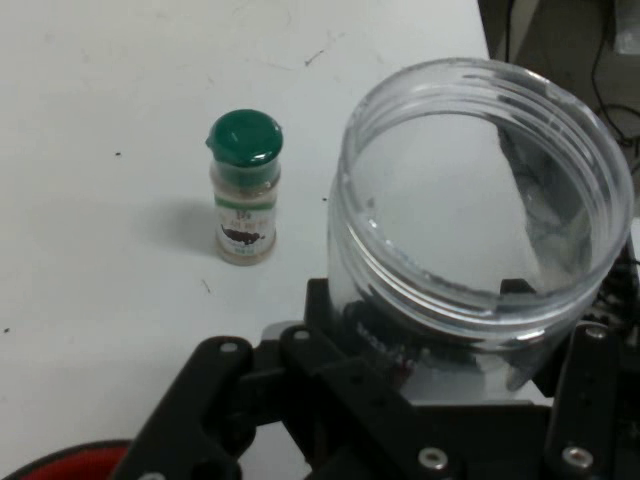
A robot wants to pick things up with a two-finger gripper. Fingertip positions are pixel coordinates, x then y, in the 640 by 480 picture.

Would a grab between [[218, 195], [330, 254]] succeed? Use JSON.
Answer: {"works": false, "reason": "finger_hits_object"}

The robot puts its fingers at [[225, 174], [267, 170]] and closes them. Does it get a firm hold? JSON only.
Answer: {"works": false, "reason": "too_narrow"}

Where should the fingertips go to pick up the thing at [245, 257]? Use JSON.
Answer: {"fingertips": [[189, 175], [301, 170]]}

